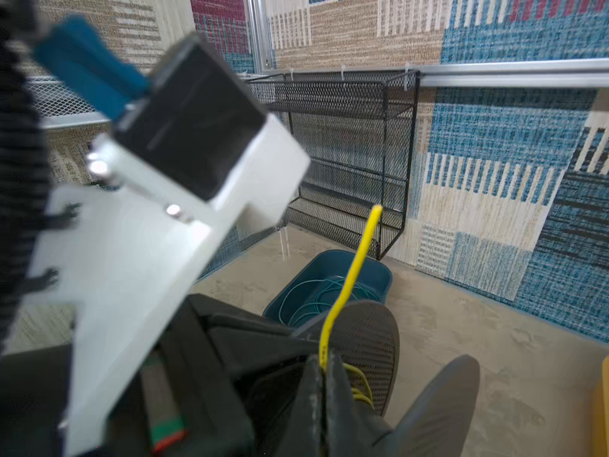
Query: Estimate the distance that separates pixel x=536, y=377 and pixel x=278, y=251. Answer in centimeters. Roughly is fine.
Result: approximately 55 cm
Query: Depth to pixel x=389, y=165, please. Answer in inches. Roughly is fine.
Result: approximately 22 in
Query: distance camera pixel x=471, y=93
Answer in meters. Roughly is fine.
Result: approximately 0.41 m
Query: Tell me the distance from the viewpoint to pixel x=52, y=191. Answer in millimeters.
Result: approximately 68 mm
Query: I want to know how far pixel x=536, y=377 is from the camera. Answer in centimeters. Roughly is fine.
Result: approximately 36 cm
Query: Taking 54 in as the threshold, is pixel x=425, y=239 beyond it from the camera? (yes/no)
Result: no
